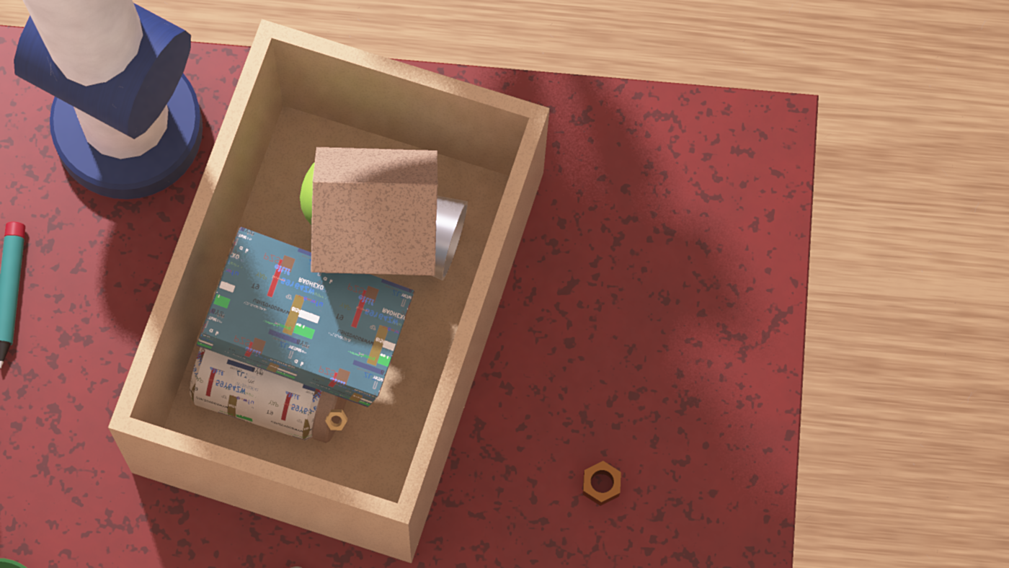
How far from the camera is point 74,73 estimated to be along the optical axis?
88.34 inches

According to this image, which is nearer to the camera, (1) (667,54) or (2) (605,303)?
(2) (605,303)

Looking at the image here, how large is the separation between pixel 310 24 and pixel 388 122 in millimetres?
1083

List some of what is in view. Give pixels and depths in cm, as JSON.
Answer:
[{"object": "box", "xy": [305, 318], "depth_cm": 227.9}]

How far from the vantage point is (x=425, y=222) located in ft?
7.344

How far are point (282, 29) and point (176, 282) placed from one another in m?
0.242

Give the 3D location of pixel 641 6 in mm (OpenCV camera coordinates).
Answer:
(177, -359, 3522)

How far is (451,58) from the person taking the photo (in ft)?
11.475

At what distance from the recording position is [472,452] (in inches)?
94.92

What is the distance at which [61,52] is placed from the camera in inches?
86.50

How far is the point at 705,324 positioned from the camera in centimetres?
244.8

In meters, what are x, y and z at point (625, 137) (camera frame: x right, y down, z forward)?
(0.111, -0.135, 2.498)

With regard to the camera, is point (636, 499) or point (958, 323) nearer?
point (636, 499)

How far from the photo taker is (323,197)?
222.9cm

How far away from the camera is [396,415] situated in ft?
7.927

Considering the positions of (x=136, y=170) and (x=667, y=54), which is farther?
(x=667, y=54)

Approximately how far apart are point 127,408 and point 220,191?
21.2 cm

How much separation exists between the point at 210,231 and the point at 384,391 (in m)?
0.220
